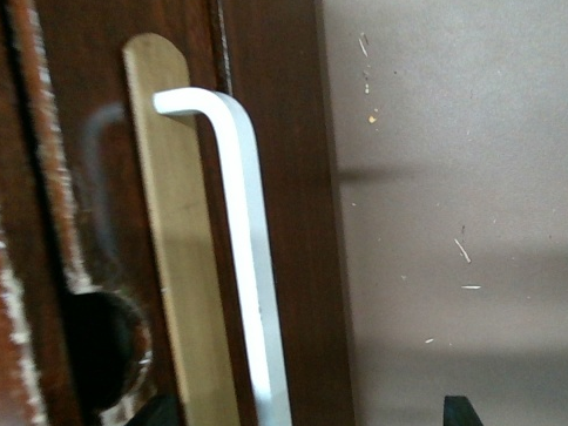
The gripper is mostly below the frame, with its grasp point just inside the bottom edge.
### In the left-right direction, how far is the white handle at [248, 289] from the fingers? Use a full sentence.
Measured left/right from the fingertips, the white handle at [248, 289] sits 2.2 centimeters to the left.

